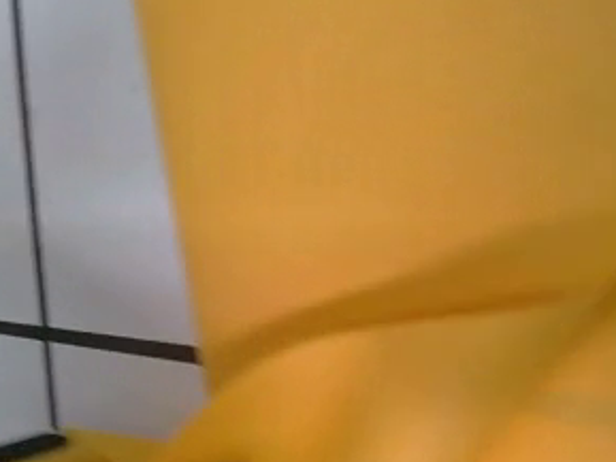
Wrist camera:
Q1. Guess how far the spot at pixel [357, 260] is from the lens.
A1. The distance between the lens and the spot at pixel [357, 260] is 15 cm.

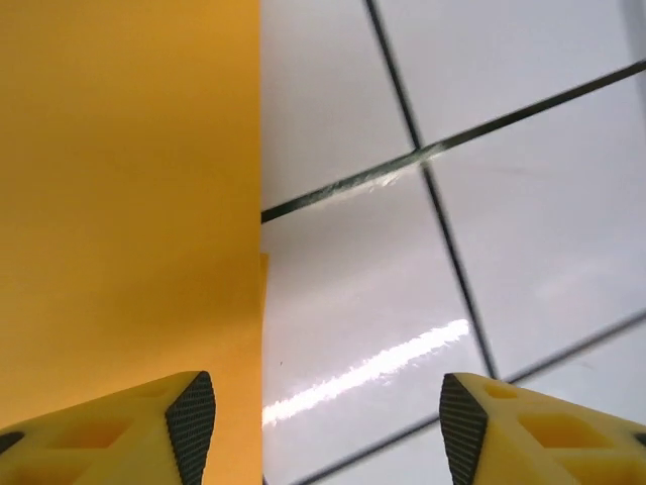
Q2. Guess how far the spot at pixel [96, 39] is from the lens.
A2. The distance between the lens and the spot at pixel [96, 39] is 12 cm.

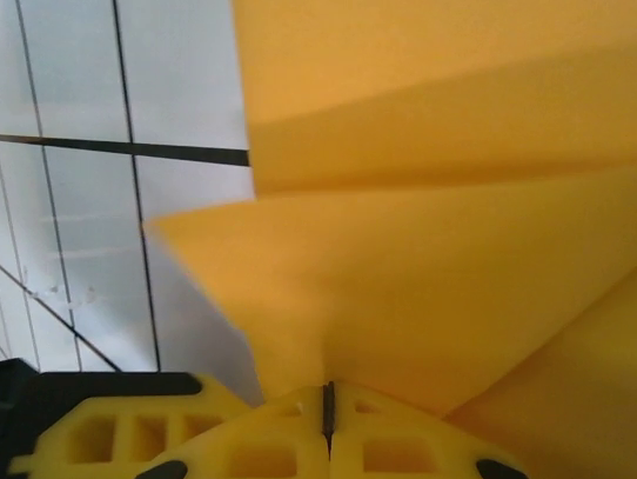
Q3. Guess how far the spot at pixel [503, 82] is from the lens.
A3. The distance between the lens and the spot at pixel [503, 82] is 6 cm.

